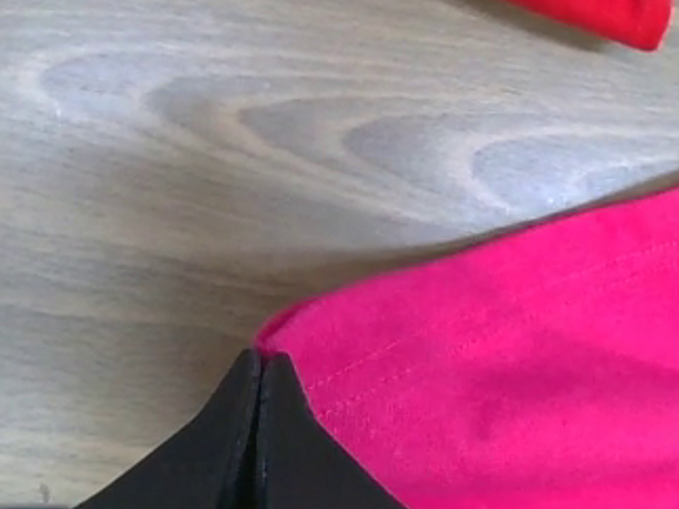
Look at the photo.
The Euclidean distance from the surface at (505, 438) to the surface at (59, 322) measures 12.2 centimeters.
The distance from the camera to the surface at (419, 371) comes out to 22.1 centimeters.
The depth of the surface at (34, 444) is 20.9 centimeters.
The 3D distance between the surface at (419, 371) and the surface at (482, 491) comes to 3.8 centimeters.
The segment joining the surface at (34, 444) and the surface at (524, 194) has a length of 14.7 centimeters.
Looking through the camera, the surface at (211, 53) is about 20.7 centimeters away.
